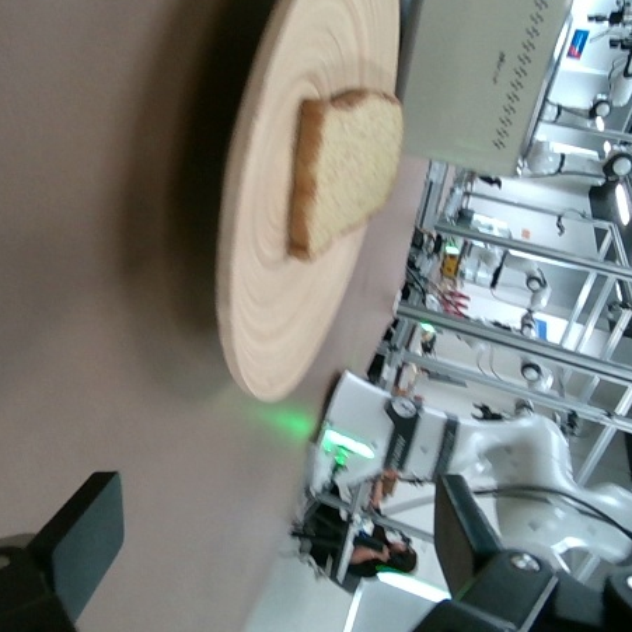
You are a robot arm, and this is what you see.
[INFO] horizontal and vertical fingertip correction for the plate located at column 266, row 254: left by 2.1 centimetres; up by 7.6 centimetres
